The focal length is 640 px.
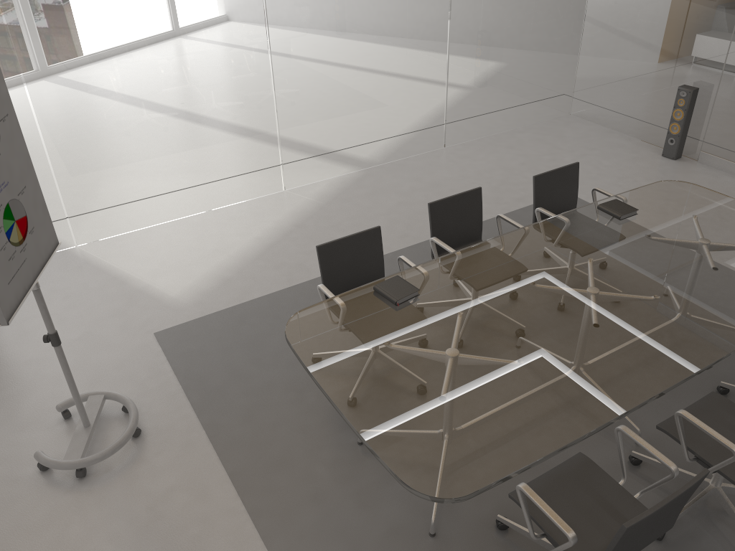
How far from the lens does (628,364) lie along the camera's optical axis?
277 centimetres

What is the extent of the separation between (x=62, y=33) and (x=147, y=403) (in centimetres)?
272

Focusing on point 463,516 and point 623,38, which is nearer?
point 463,516

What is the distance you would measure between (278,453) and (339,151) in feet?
11.6

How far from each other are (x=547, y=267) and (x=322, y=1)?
3.26 meters

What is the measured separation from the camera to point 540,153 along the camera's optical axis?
21.7 ft

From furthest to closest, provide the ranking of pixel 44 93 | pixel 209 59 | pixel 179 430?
pixel 209 59 → pixel 44 93 → pixel 179 430

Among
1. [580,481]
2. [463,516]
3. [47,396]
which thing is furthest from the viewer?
[47,396]

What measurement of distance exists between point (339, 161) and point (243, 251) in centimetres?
160

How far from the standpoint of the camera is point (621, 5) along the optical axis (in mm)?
6555

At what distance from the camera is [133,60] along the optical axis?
4799mm

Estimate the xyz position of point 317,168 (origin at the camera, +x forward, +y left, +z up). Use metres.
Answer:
(6.09, 0.48, 1.03)

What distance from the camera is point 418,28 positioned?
235 inches

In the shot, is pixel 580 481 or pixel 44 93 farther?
pixel 44 93

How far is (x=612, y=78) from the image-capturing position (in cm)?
691

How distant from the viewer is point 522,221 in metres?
5.38

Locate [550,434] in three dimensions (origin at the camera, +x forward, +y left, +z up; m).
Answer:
(2.45, -0.71, -0.61)

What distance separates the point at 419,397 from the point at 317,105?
382cm

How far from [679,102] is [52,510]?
6.14 meters

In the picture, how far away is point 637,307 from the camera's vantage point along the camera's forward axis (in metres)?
3.12

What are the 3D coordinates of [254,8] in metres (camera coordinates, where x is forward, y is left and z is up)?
(5.09, 0.90, 2.13)

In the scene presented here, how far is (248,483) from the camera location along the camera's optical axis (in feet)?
10.4
